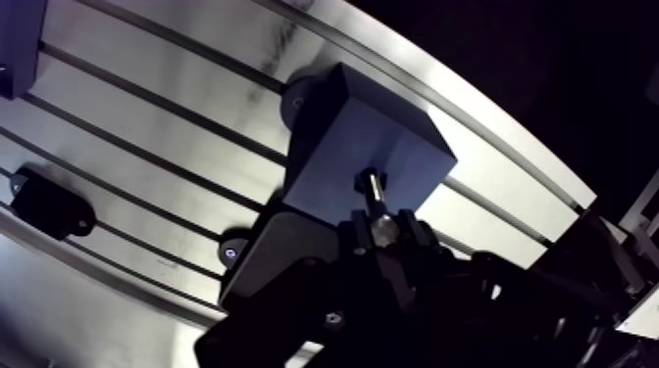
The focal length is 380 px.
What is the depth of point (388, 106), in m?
0.212
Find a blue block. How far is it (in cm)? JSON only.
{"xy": [362, 129], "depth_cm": 19.5}
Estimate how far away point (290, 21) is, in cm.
22.6
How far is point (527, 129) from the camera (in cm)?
26.9
